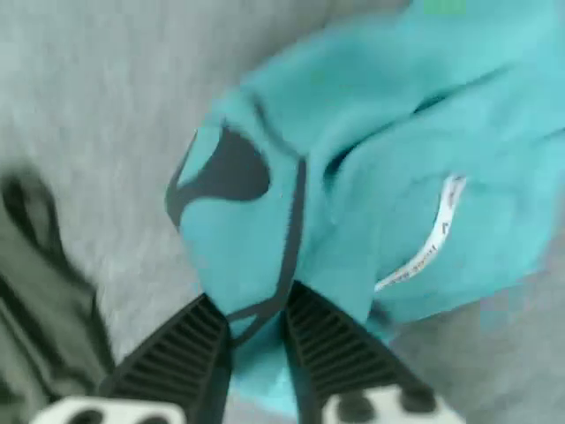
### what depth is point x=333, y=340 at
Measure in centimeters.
9.6 centimeters

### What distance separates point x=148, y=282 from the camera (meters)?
0.230 meters

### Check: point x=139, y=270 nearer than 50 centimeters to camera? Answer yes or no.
yes

